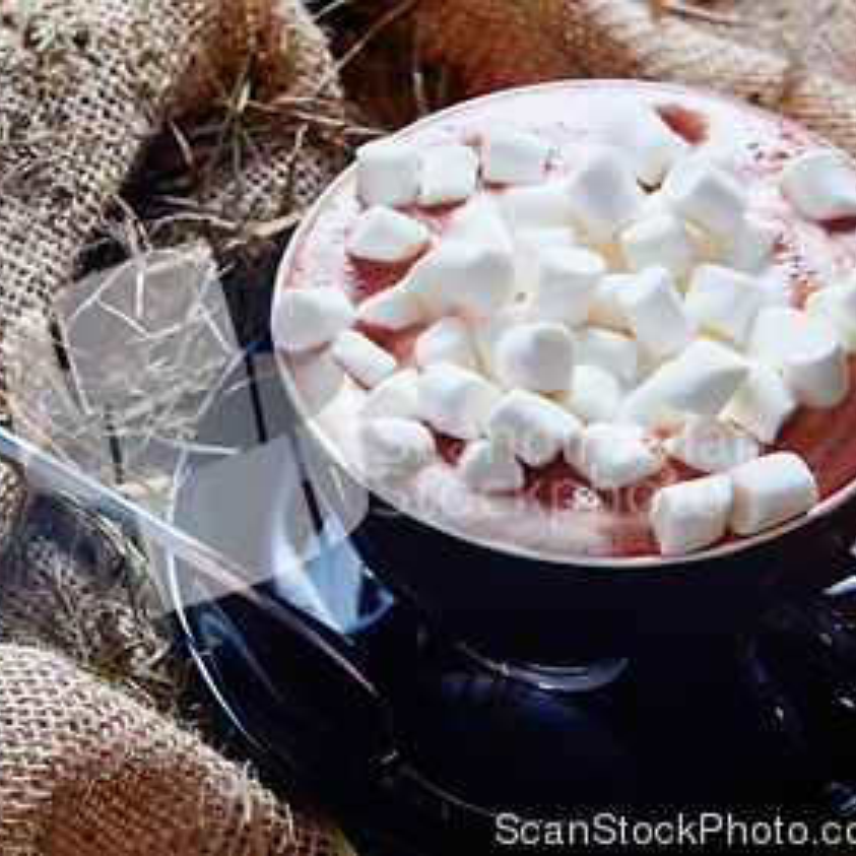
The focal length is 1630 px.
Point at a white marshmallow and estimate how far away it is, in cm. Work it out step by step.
Location: (610, 455)
Edges: (565, 449), (659, 467)
Size in the image = sqrt((659 - 565)^2 + (467 - 449)^2) = 96 px
Physical size: about 1.3 cm
Depth = focal length * physical size / size in the image = 1630 * 1.3 / 96 = 22.1 cm
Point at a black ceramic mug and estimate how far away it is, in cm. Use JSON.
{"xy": [662, 601], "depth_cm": 23.4}
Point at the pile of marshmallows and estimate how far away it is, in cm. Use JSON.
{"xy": [604, 327], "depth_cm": 24.1}
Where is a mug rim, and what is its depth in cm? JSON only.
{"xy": [601, 558], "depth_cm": 22.6}
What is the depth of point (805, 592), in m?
0.239
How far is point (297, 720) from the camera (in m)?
0.275
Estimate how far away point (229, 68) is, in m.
0.354
